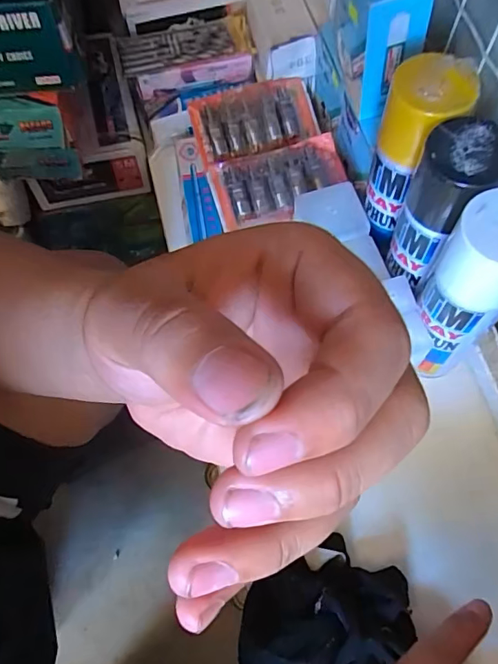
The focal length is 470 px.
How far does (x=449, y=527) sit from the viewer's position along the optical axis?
0.437m

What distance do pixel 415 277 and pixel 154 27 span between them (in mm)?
461

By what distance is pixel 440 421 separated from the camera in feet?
1.542

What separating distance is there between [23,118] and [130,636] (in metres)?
0.712

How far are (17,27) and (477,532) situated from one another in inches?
25.25

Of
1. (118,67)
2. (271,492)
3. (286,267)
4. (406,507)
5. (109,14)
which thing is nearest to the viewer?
(271,492)

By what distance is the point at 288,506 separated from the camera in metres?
0.095

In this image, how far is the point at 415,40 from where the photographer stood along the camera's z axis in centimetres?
42.2

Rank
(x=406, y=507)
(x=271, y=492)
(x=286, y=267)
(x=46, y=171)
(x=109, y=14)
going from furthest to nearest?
(x=109, y=14)
(x=46, y=171)
(x=406, y=507)
(x=286, y=267)
(x=271, y=492)

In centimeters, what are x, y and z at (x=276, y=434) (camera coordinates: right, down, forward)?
(0.5, 2.0, 8.7)

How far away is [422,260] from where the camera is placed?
0.404m

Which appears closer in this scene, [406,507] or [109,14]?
[406,507]

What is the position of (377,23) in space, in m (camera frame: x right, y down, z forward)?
(0.105, -0.244, 0.402)

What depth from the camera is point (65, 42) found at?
1.618ft

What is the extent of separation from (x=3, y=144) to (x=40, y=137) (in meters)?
0.039

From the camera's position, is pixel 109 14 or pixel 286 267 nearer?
pixel 286 267

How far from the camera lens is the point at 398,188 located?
42.4 centimetres

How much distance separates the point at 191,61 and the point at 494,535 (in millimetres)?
607

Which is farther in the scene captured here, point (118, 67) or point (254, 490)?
point (118, 67)

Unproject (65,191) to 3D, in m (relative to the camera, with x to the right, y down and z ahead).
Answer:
(-0.234, -0.174, 0.631)

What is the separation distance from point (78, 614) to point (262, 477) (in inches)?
30.55

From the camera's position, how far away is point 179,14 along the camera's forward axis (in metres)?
0.630

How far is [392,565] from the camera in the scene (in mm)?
389
